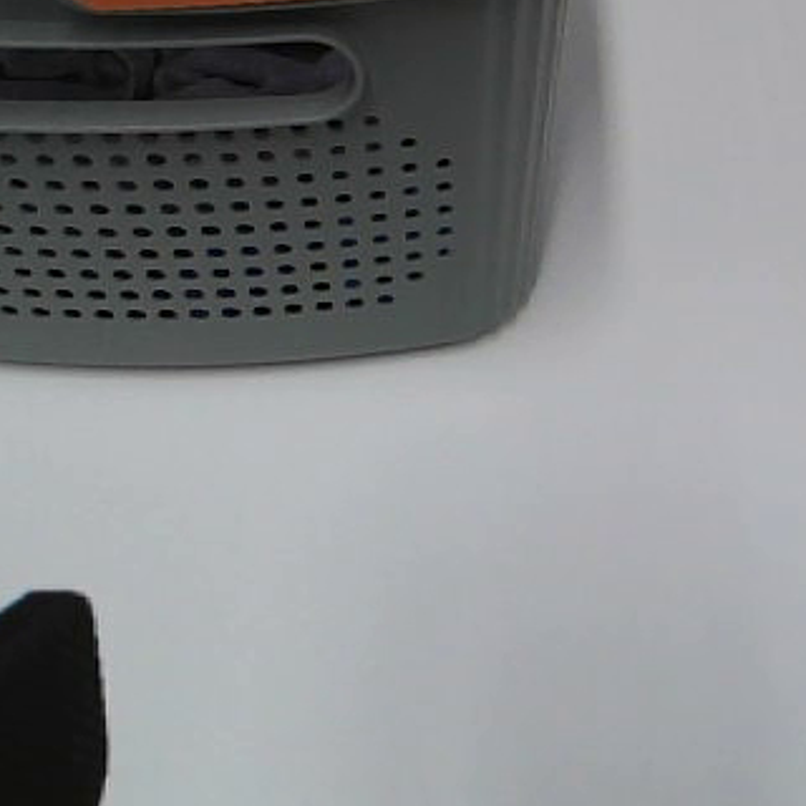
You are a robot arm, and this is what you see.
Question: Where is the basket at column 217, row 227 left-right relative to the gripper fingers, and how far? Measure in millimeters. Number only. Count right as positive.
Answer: -86

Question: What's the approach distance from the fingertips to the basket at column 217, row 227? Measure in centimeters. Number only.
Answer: 26.9

